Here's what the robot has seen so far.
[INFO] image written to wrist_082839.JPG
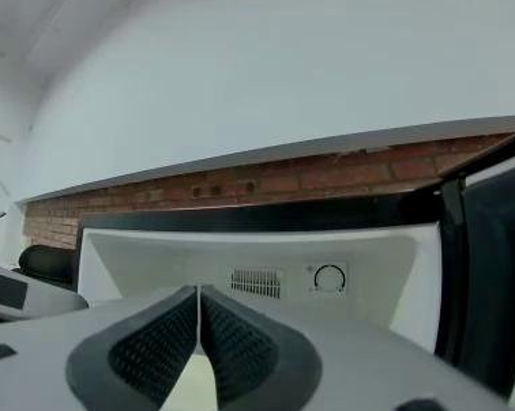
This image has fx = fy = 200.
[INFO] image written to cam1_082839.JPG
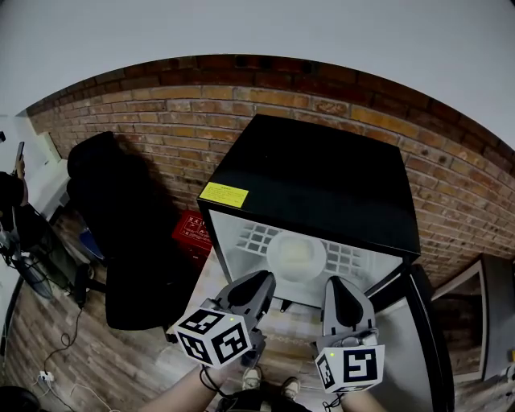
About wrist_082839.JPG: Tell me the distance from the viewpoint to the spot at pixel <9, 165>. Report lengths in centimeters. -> 115.4
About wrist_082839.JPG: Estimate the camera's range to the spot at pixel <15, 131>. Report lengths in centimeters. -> 117.9
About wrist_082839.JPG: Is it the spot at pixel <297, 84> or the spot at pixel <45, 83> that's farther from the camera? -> spot at pixel <45, 83>
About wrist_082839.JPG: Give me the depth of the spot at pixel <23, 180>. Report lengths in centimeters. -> 112.8
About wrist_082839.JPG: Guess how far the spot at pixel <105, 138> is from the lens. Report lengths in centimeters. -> 70.4
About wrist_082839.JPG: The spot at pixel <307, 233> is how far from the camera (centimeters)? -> 13.2
